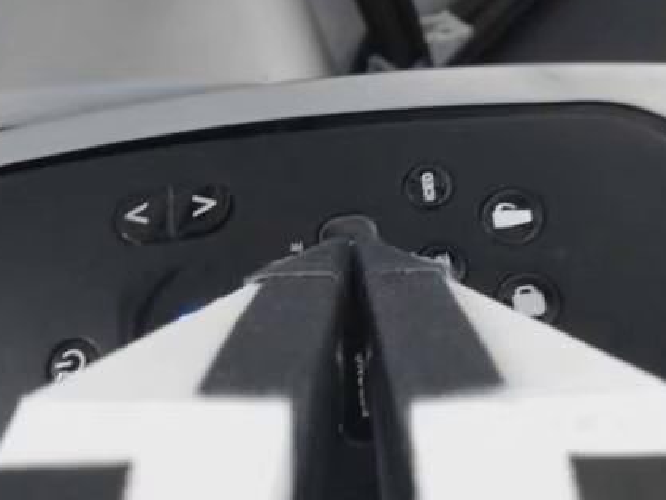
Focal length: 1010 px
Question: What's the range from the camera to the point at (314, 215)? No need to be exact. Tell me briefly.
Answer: The point at (314, 215) sits 18 cm from the camera.

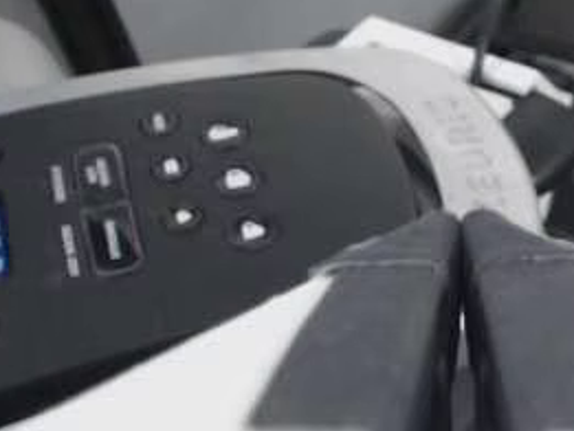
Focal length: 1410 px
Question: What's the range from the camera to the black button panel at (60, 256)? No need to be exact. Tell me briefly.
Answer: The black button panel at (60, 256) sits 30 cm from the camera.

